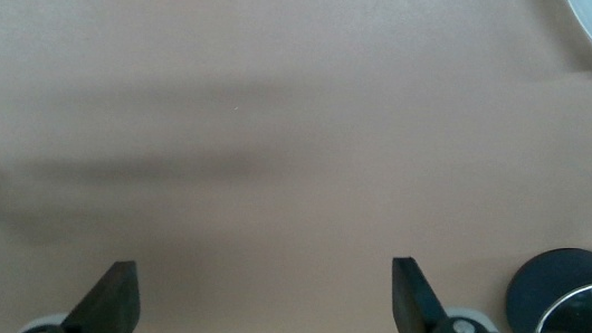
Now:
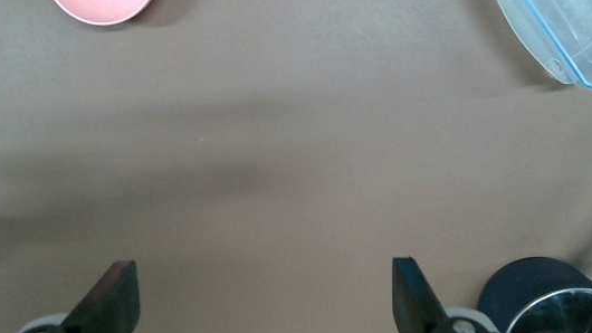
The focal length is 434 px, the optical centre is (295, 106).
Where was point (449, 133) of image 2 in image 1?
[492, 116]
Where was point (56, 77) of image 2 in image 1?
[90, 36]
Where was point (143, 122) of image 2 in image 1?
[177, 87]
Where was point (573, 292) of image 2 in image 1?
out of view
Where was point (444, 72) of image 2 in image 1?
[491, 52]
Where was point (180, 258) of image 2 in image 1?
[207, 228]
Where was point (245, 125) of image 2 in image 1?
[281, 96]
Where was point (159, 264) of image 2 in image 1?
[185, 232]
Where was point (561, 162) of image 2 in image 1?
out of view
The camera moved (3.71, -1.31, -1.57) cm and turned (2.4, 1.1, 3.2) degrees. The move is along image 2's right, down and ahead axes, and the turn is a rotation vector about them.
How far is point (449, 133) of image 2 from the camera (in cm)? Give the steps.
Same point in image 1: (492, 116)
Lens distortion: small
Without the rotation = (492, 116) rotated by (-2.4, -1.1, -3.2) degrees = (483, 123)
Shift in x = 483 - 449 = 34 px
Pixels from centre = 483 - 295 = 188 px
Depth = (focal length · move right - pixels from centre · move ahead) / shift = (434 · 3.71 - 188 · (-1.57)) / 34 = (1610.14 - (-295.16)) / 34 = 1905.3 / 34 = 56.0 cm
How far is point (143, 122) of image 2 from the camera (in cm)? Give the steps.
Same point in image 1: (177, 87)
Lens distortion: small
Without the rotation = (177, 87) rotated by (-2.4, -1.1, -3.2) degrees = (168, 112)
Shift in x = 168 - 143 = 25 px
Pixels from centre = 168 - 295 = -127 px
Depth = (focal length · move right - pixels from centre · move ahead) / shift = (434 · 3.71 - (-127) · (-1.57)) / 25 = (1610.14 - 199.39) / 25 = 1410.75 / 25 = 56.4 cm
